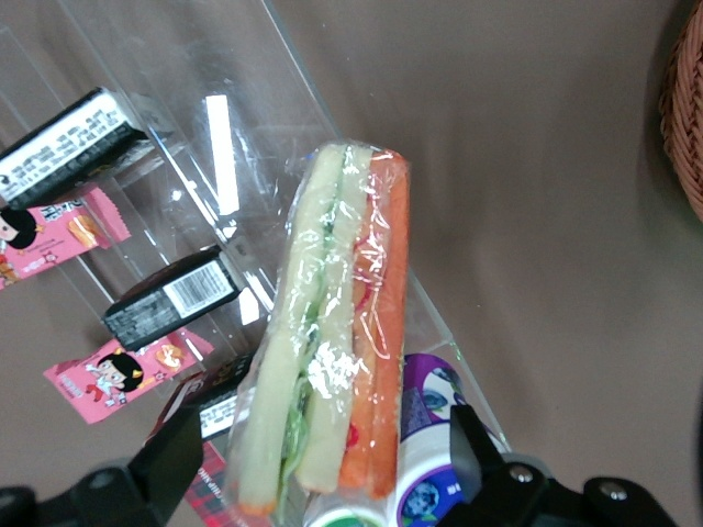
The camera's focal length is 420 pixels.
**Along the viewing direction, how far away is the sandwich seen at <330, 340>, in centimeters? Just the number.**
14.2

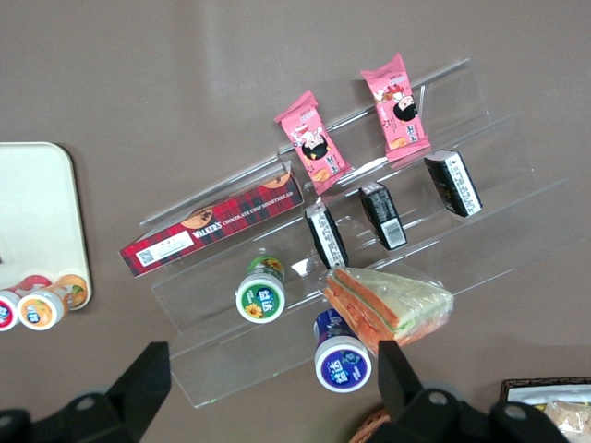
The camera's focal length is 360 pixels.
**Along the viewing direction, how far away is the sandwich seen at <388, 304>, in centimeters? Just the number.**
32.4

